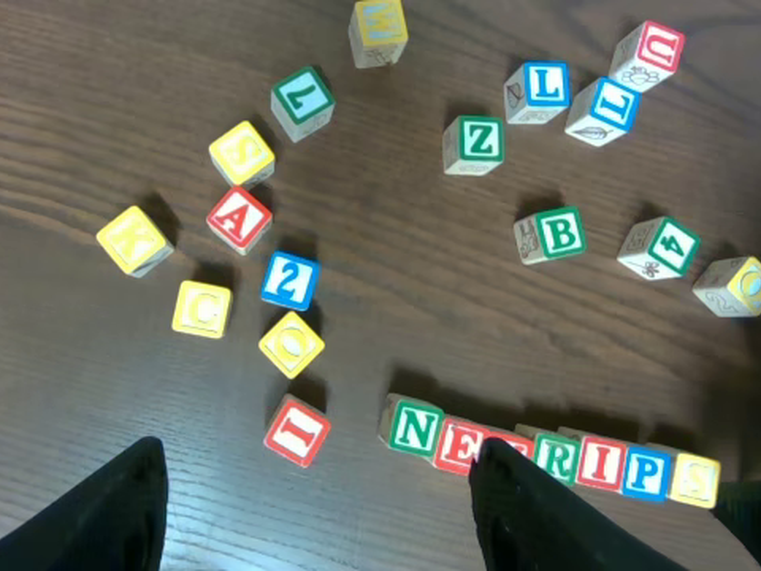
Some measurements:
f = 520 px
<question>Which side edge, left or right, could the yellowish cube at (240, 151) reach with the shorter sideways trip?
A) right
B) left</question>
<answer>B</answer>
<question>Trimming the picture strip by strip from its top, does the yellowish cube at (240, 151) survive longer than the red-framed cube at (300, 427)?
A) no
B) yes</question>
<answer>A</answer>
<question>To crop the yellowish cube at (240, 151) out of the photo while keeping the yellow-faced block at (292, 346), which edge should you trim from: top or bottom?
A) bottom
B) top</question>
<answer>B</answer>
